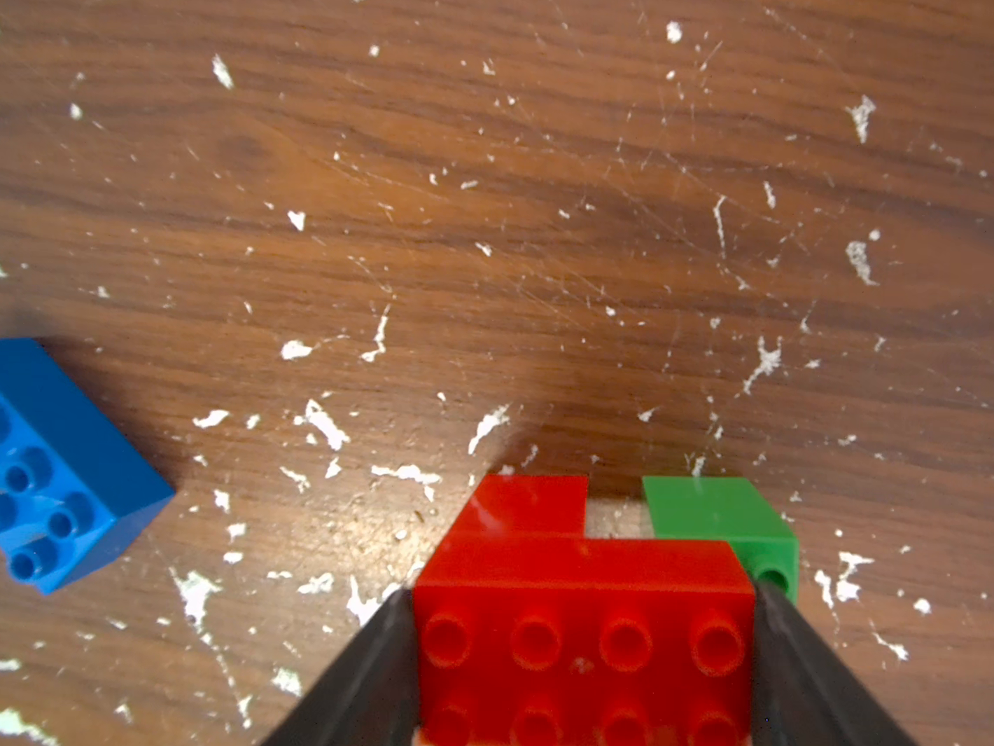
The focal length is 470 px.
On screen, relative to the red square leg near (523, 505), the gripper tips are lower.
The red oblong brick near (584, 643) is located 1 centimeter from the end effector's fingertips.
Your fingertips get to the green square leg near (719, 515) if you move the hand 4 centimeters to the right, 0 centimeters up and 3 centimeters forward.
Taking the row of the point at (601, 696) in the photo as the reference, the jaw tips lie above it.
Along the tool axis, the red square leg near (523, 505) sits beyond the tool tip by 3 centimeters.
